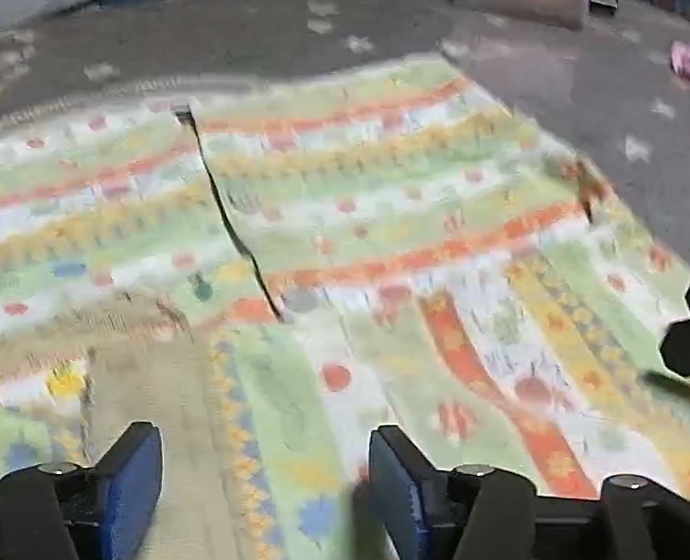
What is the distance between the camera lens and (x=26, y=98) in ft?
1.263

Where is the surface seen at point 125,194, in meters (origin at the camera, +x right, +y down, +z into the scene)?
(-0.099, -0.039, 0.307)

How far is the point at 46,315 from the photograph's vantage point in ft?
0.781

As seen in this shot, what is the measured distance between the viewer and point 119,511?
0.108 m

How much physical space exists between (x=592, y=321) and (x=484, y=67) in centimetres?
28.0

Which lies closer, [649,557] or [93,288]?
[649,557]

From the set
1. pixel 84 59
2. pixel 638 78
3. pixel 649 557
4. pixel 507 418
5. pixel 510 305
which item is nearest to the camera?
pixel 649 557

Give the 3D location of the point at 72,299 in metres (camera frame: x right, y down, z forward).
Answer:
(-0.100, 0.007, 0.246)

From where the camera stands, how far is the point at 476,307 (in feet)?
0.778

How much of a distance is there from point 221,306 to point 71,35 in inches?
13.41

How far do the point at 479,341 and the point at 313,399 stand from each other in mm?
62

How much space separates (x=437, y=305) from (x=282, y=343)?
5.7cm

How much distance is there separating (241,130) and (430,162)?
10.0 centimetres

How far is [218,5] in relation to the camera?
545mm

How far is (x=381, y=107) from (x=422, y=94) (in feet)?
0.092

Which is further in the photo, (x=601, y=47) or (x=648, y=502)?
(x=601, y=47)

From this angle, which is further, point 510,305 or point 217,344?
point 510,305

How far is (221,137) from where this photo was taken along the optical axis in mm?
348

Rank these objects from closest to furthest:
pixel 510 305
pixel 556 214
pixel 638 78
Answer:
pixel 510 305 → pixel 556 214 → pixel 638 78

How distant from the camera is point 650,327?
0.239 meters

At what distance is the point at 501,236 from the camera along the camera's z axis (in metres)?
0.300

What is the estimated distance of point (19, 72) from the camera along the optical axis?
0.418 meters

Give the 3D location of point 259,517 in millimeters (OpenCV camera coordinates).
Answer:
(-20, 59, 166)
